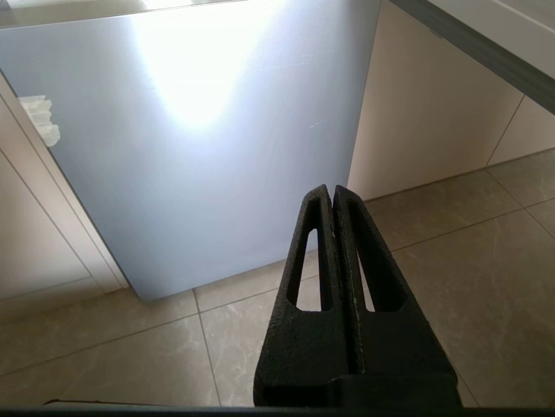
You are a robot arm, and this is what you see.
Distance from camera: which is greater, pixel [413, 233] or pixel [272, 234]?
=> Between pixel [413, 233] and pixel [272, 234], the more distant from the lens is pixel [413, 233].
